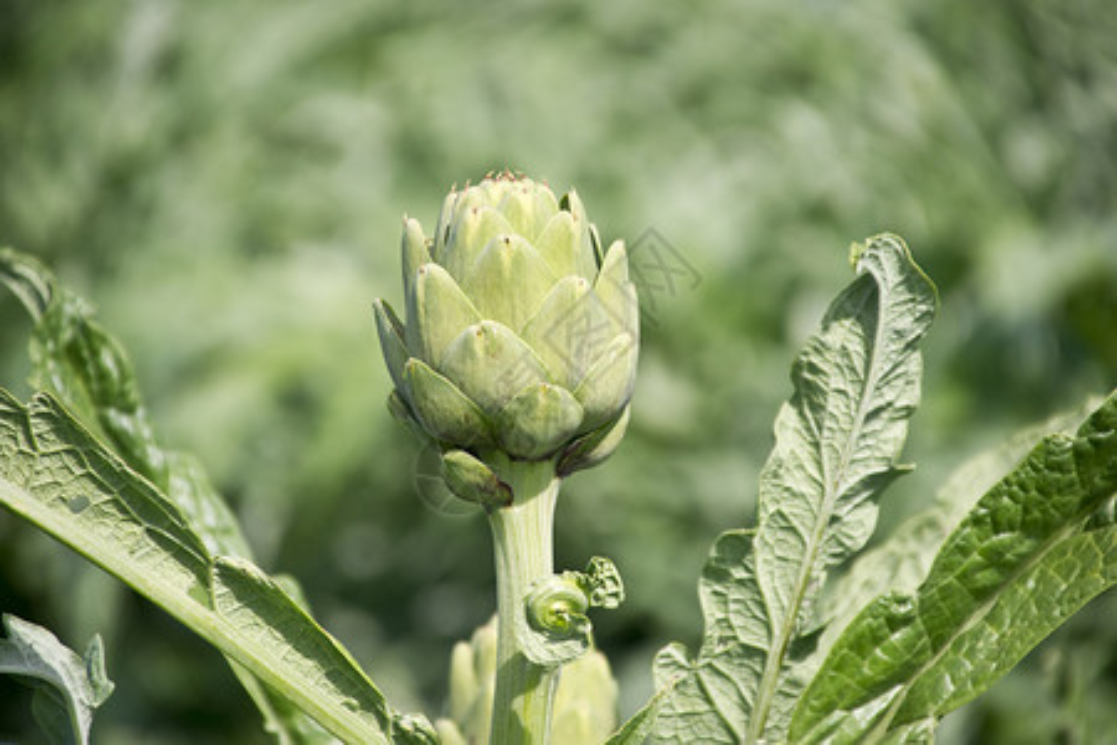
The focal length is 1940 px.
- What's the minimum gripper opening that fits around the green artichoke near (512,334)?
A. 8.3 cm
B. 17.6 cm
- A
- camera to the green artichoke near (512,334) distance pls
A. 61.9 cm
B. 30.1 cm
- A
